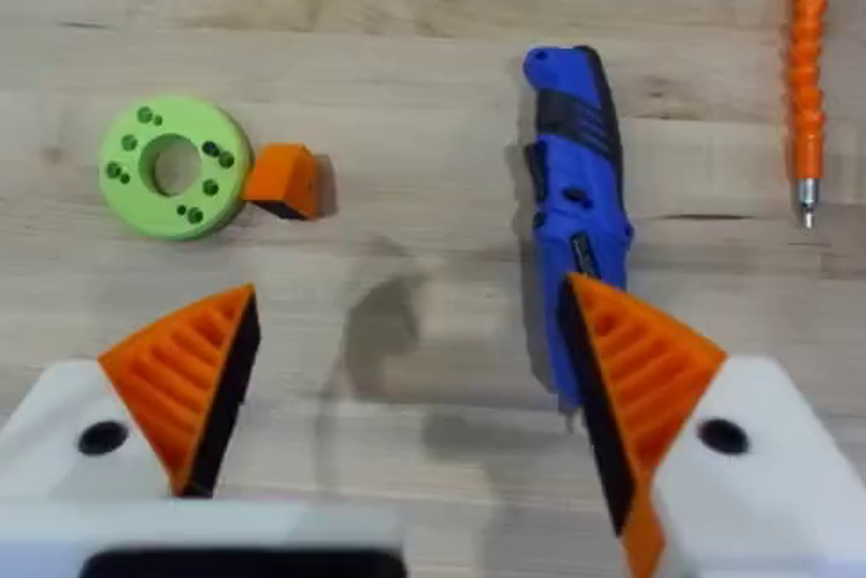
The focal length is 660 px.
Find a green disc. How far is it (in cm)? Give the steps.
Position in the image: (182, 216)
Edge pixels: (156, 237), (190, 99)
Size in the image = sqrt((190 - 156)**2 + (237 - 99)**2) = 142 px
Actual size ~ 8.6 cm
Depth = focal length * actual size / size in the image = 660 * 8.6 / 142 = 40.0 cm
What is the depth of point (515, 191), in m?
0.404
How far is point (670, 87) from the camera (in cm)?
40.3
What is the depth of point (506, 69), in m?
0.408
